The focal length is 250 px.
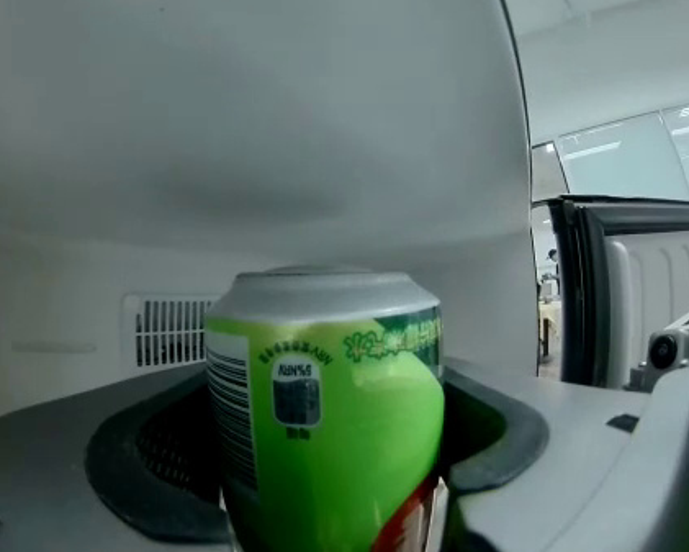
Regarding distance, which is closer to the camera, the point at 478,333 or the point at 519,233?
the point at 519,233

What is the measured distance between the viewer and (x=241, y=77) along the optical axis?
0.094 ft

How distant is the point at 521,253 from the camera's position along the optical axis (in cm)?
18.8

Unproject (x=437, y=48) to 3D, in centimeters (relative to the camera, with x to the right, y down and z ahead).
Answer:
(1.5, -3.3, 2.6)

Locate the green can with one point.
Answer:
(326, 452)

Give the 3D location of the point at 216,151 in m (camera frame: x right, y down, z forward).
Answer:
(-0.030, -0.028, 0.048)

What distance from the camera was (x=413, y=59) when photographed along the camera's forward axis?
0.093 feet

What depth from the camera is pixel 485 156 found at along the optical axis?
0.195ft

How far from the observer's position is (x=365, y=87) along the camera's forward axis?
0.112 ft

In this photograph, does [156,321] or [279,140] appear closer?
[279,140]

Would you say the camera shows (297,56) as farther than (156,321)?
No

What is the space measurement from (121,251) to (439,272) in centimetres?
26.1

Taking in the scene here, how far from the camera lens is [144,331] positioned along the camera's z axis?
144mm

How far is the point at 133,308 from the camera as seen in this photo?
0.453 ft

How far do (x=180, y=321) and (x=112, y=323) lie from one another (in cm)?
4.9

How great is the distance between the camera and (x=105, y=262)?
4.83 inches

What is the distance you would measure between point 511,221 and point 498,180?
0.274 feet
